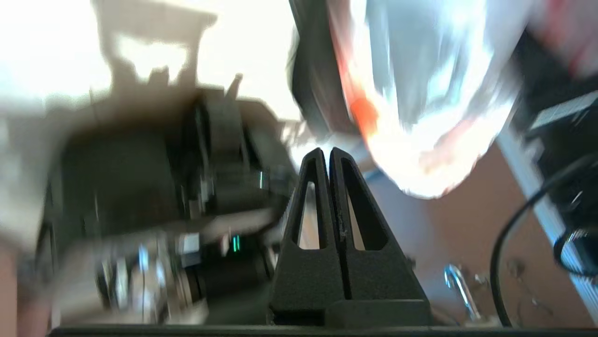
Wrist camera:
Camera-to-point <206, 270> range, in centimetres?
~52.0 cm

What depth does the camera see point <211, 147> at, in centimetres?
~51.5 cm

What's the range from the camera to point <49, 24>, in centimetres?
~35.7 cm

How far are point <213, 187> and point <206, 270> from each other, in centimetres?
~16.1 cm

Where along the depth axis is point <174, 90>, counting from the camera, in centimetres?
~51.8 cm

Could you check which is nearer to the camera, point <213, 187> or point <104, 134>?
point <213, 187>

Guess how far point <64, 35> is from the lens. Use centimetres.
~37.3 cm

